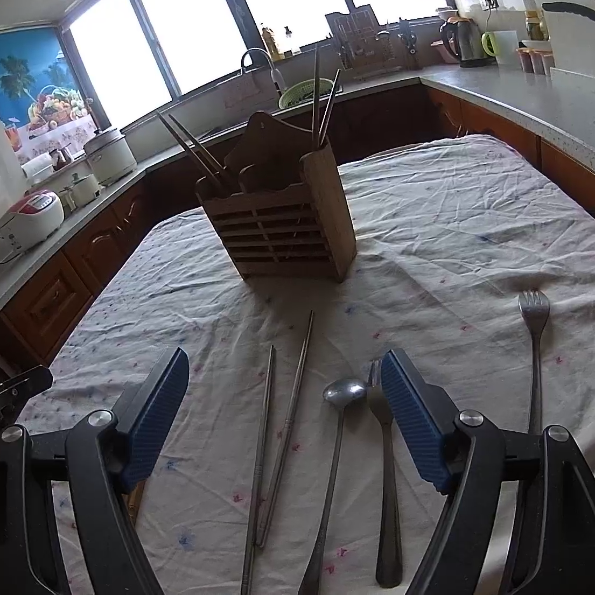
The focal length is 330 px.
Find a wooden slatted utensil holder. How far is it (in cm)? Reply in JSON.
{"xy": [289, 224], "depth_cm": 34.2}
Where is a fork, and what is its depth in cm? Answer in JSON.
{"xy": [534, 304], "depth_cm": 21.4}
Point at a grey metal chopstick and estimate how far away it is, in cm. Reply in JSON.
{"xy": [268, 382], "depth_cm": 27.4}
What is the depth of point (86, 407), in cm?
32.2
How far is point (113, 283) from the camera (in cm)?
59.6
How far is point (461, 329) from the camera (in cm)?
24.3
